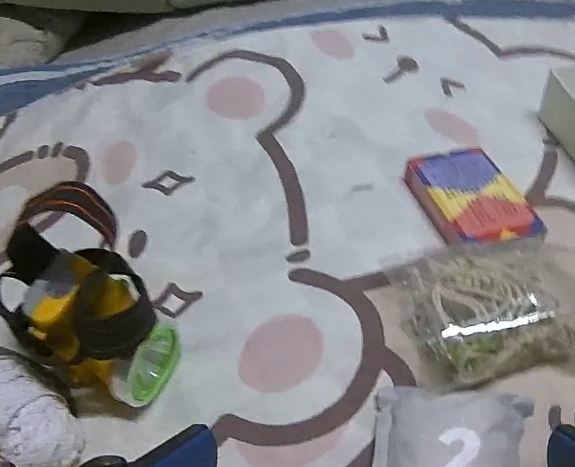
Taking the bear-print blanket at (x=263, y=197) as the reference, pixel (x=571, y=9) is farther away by seventeen centimetres.
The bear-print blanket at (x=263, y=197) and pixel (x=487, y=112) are twenty centimetres apart.
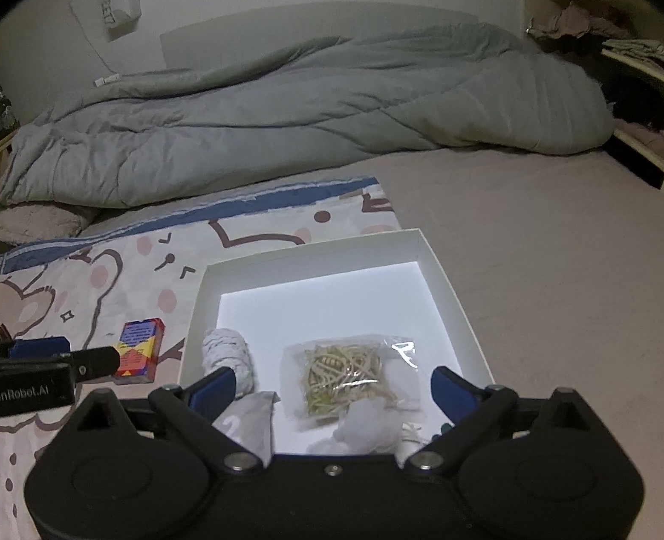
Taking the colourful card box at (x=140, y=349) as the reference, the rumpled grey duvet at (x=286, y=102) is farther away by thirty centimetres.
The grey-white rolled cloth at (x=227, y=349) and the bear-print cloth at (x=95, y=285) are thirty-three centimetres apart.
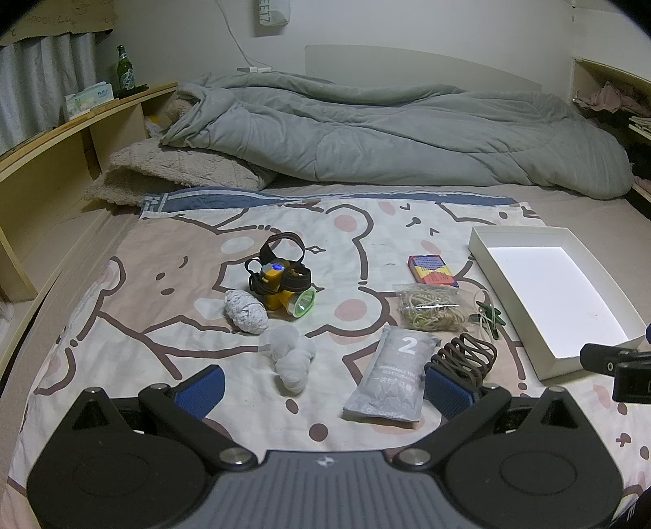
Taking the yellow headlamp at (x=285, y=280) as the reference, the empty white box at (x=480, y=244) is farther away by nine centimetres.
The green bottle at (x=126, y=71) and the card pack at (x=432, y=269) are one hundred thirty-five centimetres apart.
